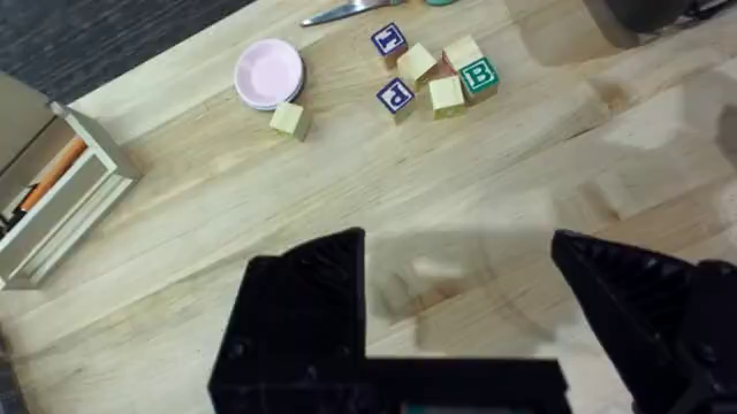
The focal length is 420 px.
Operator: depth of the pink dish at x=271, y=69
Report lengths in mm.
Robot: 478
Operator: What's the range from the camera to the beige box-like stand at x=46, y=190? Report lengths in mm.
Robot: 498
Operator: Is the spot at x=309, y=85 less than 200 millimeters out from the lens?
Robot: No
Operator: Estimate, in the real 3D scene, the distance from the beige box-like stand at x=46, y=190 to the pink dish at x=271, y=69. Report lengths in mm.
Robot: 305
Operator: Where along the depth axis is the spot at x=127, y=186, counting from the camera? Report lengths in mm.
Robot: 488
